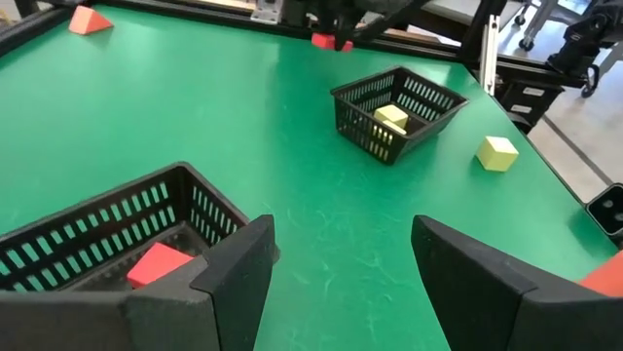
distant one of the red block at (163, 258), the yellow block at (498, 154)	The yellow block
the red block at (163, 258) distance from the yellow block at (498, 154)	37 cm
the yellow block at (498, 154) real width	4 cm
